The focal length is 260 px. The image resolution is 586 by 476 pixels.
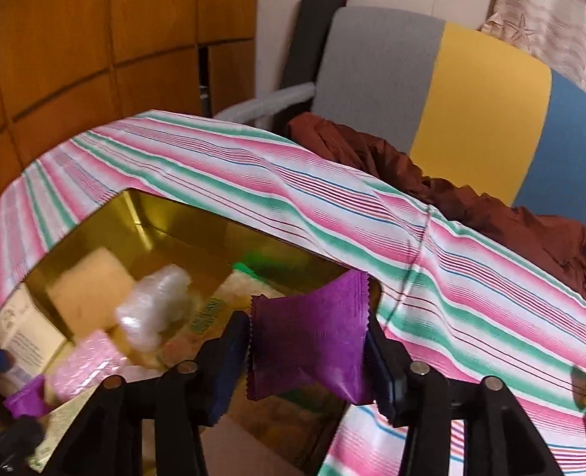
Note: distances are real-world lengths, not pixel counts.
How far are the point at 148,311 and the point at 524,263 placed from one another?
1.396ft

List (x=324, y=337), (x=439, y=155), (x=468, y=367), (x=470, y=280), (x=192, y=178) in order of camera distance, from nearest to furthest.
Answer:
(x=324, y=337) → (x=468, y=367) → (x=470, y=280) → (x=192, y=178) → (x=439, y=155)

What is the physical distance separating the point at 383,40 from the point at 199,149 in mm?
686

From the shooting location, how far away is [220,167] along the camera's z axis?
1.183 ft

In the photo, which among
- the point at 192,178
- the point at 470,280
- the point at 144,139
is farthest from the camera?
the point at 144,139

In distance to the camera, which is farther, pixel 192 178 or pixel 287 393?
pixel 192 178

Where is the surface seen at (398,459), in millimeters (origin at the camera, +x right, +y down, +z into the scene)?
(69, 147, 118)

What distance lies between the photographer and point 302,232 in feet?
0.831

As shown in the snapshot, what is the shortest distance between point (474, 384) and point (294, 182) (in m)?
0.294

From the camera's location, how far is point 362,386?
0.270 feet

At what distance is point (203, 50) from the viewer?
85.8 cm

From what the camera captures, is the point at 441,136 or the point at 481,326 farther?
the point at 441,136

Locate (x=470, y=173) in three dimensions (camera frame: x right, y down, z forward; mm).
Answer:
(545, -206, 659)

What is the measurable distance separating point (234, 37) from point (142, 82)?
515 millimetres

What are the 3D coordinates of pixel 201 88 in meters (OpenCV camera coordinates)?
(-0.413, -0.666, 0.991)

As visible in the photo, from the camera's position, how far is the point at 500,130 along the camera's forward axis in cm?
54.2

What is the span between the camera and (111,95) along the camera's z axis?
0.630m

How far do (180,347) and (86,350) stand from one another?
0.073m

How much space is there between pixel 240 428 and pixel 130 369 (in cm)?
8.3

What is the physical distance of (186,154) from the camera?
1.298 ft

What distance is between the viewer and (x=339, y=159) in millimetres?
432

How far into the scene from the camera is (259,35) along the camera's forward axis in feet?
3.428

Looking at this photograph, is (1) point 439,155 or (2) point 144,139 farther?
(1) point 439,155
